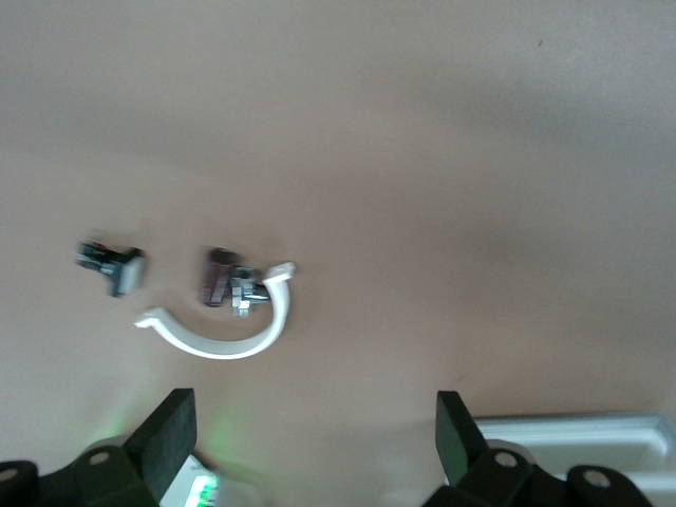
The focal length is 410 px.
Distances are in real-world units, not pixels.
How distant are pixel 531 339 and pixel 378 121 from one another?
0.320 meters

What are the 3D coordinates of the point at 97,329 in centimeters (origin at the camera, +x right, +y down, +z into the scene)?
(-30.4, 8.9, 50.7)

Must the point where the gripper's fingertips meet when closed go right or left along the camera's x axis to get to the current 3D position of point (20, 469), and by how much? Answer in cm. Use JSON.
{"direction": "left", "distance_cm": 7.2}

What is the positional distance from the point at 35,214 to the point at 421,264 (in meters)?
0.414

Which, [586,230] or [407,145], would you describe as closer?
[407,145]

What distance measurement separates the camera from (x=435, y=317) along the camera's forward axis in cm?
47.8

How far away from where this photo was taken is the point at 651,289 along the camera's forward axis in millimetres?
449

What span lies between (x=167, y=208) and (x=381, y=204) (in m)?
0.219

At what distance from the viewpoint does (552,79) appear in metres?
0.343

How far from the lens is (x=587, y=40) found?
0.328 metres

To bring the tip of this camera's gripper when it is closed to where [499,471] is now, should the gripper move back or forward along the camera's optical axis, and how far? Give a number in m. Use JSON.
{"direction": "back", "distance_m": 0.065}

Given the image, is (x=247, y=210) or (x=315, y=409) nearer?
(x=247, y=210)

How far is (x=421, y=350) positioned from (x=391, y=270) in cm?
12.4

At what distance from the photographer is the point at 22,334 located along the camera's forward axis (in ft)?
1.693

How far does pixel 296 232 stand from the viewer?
1.404 ft

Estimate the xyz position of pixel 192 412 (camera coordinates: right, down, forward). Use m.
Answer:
(-0.057, 0.059, 0.157)

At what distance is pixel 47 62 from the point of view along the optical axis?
1.153 ft

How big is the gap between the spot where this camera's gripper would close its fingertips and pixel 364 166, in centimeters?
27.1

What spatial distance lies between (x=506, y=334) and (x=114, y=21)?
1.650ft

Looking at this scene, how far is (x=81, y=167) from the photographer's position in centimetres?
39.9

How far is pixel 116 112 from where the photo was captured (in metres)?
0.371

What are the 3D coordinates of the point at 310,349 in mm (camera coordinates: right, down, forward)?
(-39, 114, 511)

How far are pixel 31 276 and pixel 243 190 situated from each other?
283 millimetres

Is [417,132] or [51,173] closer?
[417,132]

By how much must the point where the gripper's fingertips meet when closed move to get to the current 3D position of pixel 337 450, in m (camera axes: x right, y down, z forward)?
(0.004, 0.228, 0.450)

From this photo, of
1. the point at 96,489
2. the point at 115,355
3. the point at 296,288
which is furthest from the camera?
the point at 115,355

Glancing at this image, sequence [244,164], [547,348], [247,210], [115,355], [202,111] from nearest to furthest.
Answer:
[202,111] < [244,164] < [247,210] < [547,348] < [115,355]
